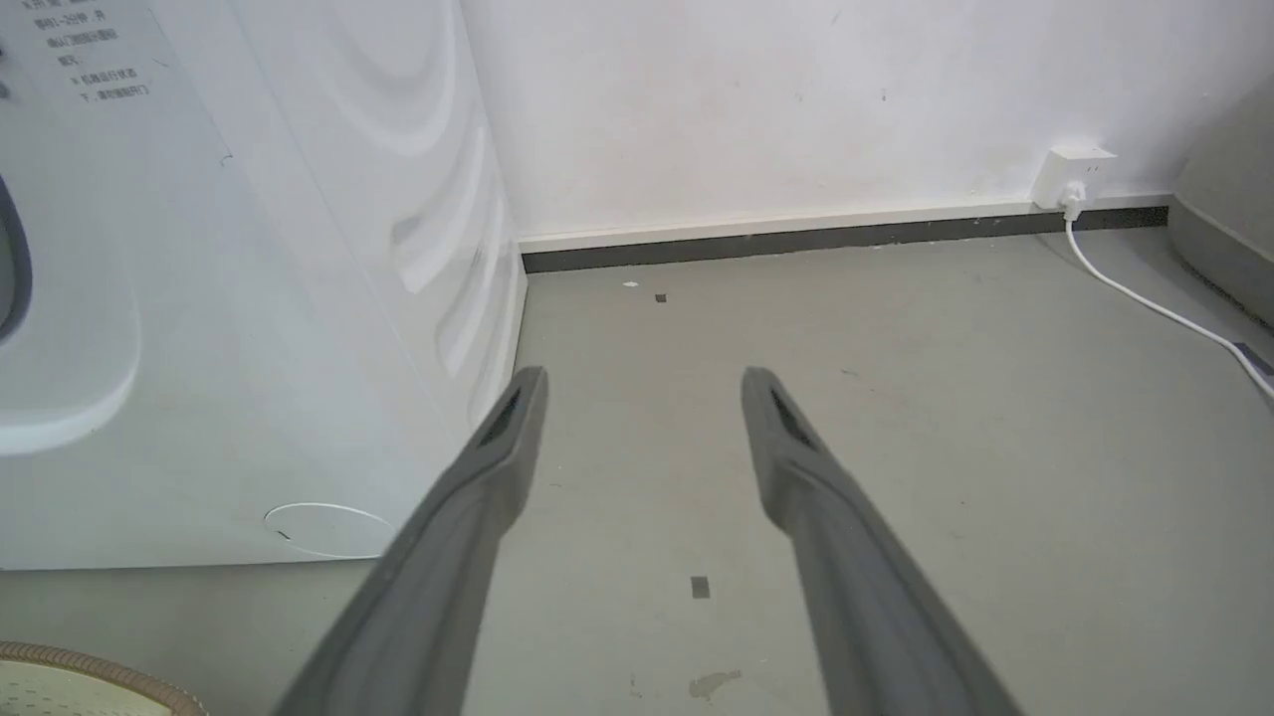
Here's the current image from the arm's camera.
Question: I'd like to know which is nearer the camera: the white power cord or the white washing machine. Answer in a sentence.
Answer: It's the white washing machine.

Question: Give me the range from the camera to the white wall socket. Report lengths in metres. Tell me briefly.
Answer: Estimated at 0.754 m.

